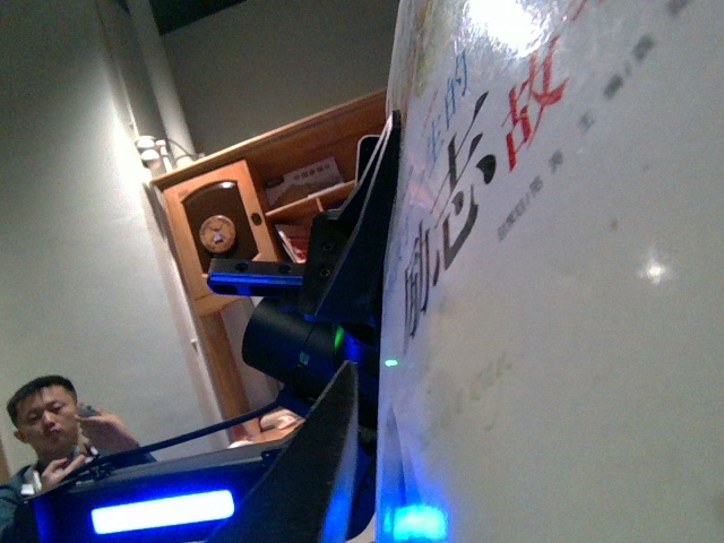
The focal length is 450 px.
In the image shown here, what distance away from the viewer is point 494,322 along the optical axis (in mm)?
81

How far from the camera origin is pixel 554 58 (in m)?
0.074

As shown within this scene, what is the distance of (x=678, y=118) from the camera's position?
49mm

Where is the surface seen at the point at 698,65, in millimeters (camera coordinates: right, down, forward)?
(36, -22, 47)

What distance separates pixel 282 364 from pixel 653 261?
0.755 feet

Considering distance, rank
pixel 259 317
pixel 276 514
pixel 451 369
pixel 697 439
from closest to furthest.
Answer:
pixel 697 439
pixel 276 514
pixel 451 369
pixel 259 317

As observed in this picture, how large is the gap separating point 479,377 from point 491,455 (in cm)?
1.4

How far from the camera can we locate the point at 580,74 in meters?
0.066

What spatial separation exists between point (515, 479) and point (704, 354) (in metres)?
0.034

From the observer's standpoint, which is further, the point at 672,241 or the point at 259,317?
the point at 259,317

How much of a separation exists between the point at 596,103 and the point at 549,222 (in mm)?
18

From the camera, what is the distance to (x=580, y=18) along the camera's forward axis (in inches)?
2.70

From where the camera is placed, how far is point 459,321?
9.5cm

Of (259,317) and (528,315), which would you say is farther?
(259,317)

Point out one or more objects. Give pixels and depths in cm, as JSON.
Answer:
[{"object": "glossy white book cover", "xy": [567, 294], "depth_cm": 6.1}]

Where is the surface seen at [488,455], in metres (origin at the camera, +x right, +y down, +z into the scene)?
(0.021, 0.030, 0.074)

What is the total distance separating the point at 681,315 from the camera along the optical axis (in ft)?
0.146

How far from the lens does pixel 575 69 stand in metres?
0.068
